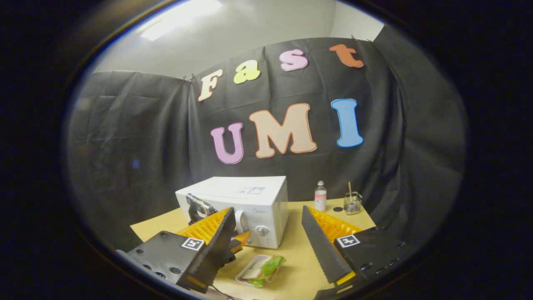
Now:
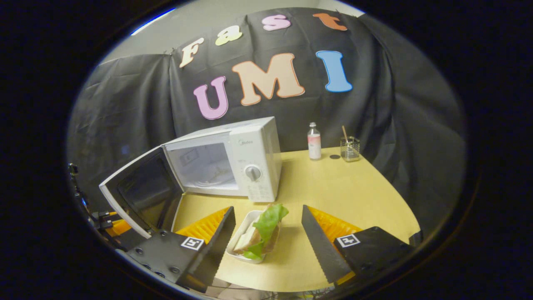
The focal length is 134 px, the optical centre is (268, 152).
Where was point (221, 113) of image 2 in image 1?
[236, 159]
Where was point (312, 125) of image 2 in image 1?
[320, 183]
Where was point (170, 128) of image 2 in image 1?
[186, 161]
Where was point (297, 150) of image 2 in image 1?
[303, 201]
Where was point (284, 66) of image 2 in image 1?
[299, 120]
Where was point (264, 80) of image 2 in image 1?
[279, 133]
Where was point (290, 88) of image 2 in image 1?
[303, 144]
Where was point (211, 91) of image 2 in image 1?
[228, 135]
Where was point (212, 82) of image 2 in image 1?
[229, 127]
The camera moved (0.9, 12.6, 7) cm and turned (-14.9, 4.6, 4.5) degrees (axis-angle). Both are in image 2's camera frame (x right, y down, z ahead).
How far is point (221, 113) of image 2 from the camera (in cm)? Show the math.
Same point in image 1: (236, 159)
Lens distortion: too large to triangulate
Depth by eye: about 77.0 cm
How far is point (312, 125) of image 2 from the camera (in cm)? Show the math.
Same point in image 1: (320, 183)
Lens distortion: too large to triangulate
Depth by eye: about 56.4 cm
